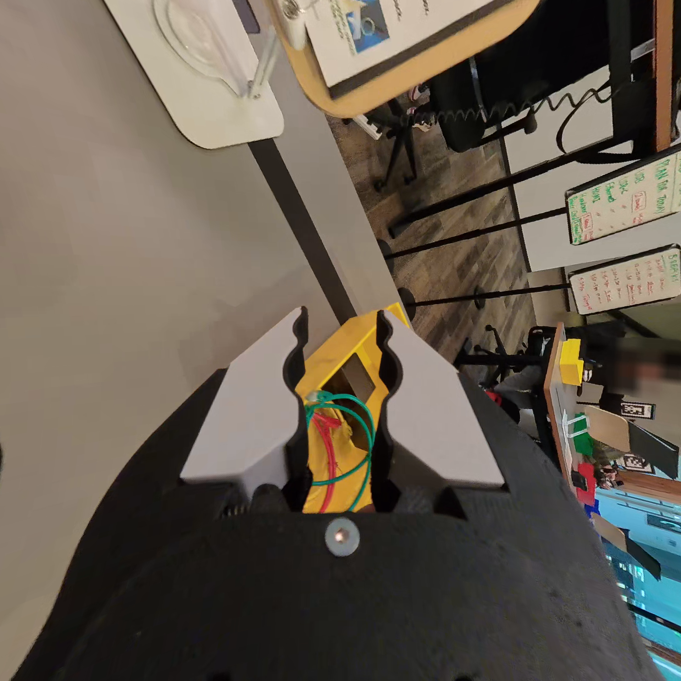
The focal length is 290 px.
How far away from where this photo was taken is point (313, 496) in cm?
38.6

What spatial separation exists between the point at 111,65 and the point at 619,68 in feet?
4.891

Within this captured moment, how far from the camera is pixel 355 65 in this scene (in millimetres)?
249

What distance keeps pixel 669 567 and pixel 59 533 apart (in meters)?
8.509

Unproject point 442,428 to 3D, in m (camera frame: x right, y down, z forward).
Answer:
(0.027, 0.023, 0.074)

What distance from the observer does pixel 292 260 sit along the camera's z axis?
430 mm

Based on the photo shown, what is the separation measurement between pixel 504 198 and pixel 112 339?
4.491 metres

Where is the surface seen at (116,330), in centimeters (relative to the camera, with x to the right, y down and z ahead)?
(-21.9, -1.0, 28.0)

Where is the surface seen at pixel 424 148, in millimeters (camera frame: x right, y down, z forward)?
(658, -1503, 2232)

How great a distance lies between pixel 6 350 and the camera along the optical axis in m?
0.230

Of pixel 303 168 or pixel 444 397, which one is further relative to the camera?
pixel 303 168

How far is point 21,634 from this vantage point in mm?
229

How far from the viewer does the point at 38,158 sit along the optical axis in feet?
0.808

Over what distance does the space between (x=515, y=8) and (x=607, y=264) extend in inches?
50.93

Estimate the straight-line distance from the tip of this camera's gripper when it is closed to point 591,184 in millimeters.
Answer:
1297

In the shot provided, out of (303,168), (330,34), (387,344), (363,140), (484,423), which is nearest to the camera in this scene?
(484,423)

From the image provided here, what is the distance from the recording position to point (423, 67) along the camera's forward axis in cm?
25.8

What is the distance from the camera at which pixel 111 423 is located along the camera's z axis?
274mm

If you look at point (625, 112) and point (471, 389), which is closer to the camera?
point (471, 389)

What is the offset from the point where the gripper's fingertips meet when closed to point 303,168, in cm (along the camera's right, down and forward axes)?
(-6.0, -25.7, 29.9)

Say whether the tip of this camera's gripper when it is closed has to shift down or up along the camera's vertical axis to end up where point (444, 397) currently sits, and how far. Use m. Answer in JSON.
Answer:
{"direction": "down", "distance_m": 0.031}

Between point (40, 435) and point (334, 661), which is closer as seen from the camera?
point (334, 661)

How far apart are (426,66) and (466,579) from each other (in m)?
0.361

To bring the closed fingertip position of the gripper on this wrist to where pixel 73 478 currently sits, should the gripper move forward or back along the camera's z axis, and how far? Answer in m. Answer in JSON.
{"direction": "forward", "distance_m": 0.102}

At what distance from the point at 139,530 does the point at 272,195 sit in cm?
43.5

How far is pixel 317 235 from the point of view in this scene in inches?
18.35

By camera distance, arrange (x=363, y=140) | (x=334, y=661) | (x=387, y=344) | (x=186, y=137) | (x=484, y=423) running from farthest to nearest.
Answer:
(x=363, y=140) > (x=186, y=137) > (x=387, y=344) > (x=484, y=423) > (x=334, y=661)
